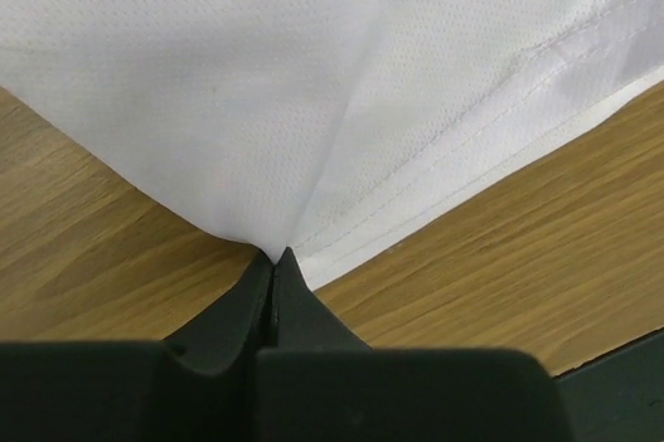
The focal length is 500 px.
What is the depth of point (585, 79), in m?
0.141
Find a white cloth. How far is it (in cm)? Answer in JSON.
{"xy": [310, 66], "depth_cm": 12.1}
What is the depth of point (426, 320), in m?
0.191
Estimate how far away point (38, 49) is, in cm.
10.4
